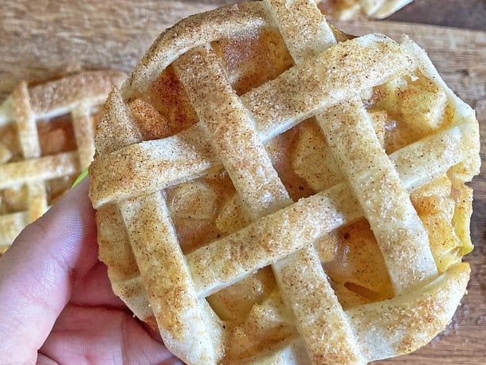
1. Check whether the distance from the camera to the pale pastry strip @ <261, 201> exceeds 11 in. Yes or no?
no
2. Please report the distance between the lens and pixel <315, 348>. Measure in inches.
6.8
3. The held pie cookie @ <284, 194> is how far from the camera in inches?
7.0
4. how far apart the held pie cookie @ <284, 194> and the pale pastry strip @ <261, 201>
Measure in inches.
0.2
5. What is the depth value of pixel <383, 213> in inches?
6.7
